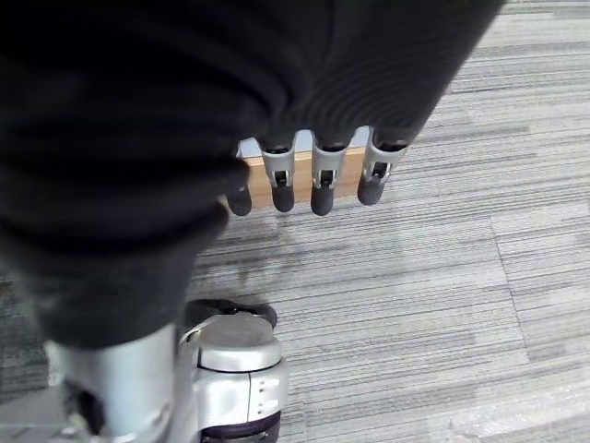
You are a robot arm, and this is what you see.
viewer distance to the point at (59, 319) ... 7.1 centimetres.
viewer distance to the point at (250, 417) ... 23.4 centimetres.
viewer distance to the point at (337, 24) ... 6.1 centimetres.
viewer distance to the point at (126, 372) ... 9.1 centimetres.
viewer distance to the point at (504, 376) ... 53.3 centimetres.
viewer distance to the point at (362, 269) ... 56.6 centimetres.
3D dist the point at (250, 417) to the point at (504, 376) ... 53.9 centimetres.
